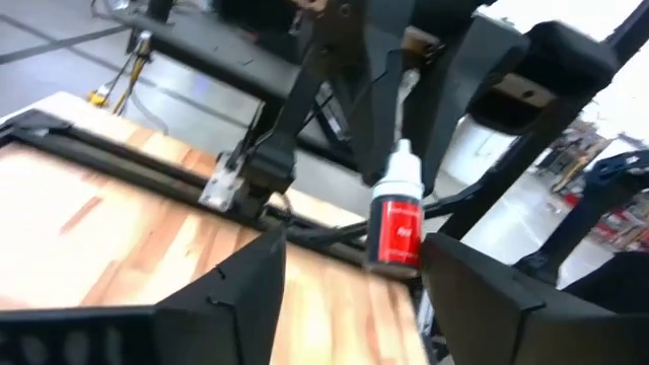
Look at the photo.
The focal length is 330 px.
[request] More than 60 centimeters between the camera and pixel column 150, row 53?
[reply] yep
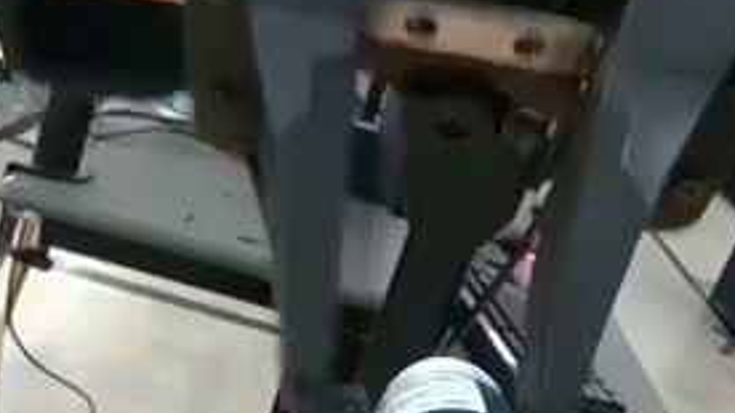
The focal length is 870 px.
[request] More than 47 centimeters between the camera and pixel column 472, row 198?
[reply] nope
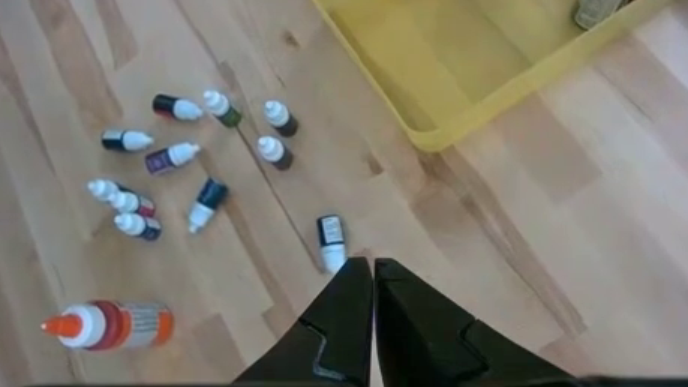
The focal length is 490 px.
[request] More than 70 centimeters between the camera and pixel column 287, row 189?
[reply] nope
